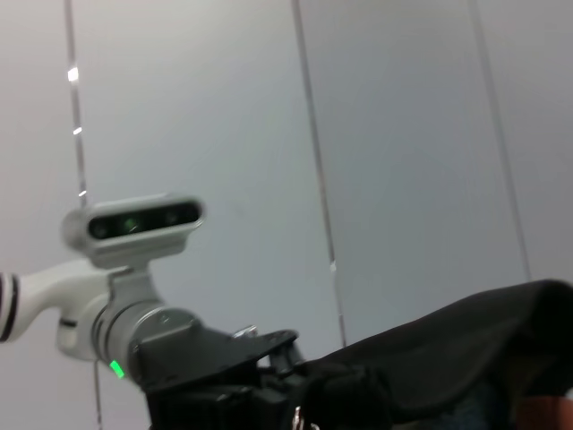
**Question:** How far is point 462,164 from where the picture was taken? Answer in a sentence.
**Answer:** From the viewpoint of this photo, point 462,164 is 66.0 centimetres away.

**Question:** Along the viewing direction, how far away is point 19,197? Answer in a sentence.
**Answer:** Point 19,197 appears at a camera distance of 76.6 centimetres.

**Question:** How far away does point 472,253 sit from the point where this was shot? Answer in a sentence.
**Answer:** Relative to the camera, point 472,253 sits at a depth of 65.7 centimetres.

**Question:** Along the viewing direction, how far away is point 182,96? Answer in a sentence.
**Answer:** In camera coordinates, point 182,96 has a depth of 85.7 centimetres.

